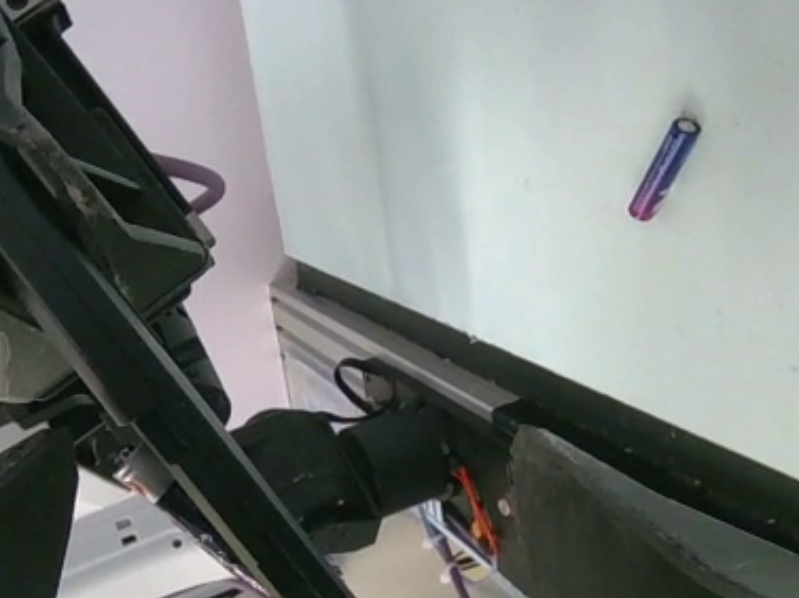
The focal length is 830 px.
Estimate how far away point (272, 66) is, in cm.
66.1
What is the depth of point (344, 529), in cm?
49.3
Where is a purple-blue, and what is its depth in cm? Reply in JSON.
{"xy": [664, 168], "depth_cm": 30.6}
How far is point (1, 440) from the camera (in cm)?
33.2
